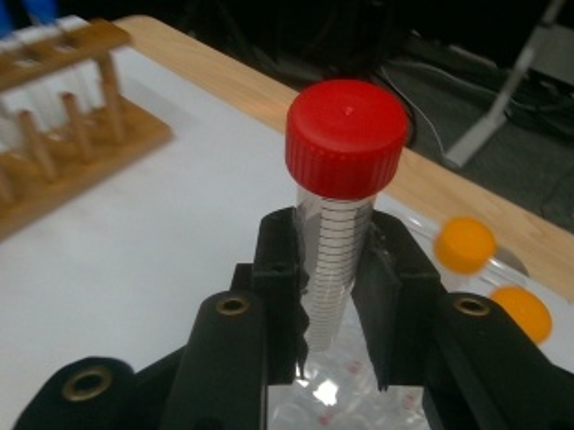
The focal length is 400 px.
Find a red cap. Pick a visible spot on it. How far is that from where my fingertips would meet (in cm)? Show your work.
Where the fingertips would meet: at (320, 245), depth ≈ 11.2 cm
Red cap: at (347, 125), depth ≈ 5.9 cm
Ahead = object depth − fingertip depth = 5.9 − 11.2 = -5.3 cm
Right of the fingertips ≈ 0.0 cm
Down from the fingertips ≈ -2.1 cm
Straight-line distance = √(ahead² + right² + down²) = √((-5.3)² + 0.0² + (-2.1)²) = 5.7 cm
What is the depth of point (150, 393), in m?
0.063
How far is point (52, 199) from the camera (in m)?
0.286
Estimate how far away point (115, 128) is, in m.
0.312
